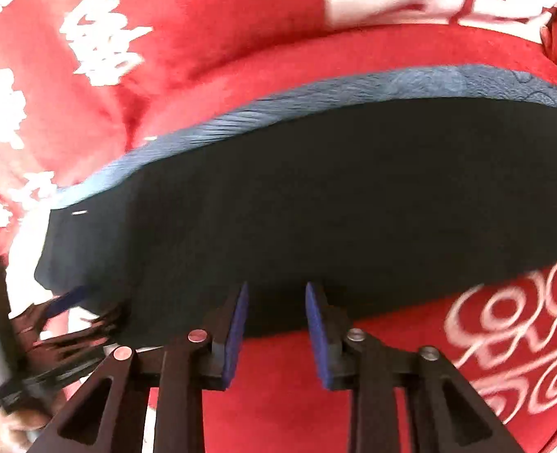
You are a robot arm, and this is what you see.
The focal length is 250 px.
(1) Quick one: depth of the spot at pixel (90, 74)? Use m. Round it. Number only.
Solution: 0.22
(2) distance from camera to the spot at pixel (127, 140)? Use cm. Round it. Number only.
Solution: 34
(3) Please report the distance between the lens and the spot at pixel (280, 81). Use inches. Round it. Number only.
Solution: 9
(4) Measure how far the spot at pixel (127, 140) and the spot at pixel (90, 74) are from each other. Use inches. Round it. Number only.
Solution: 5
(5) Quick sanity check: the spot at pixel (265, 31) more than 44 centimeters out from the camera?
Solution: no
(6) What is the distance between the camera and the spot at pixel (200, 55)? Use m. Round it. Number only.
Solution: 0.22
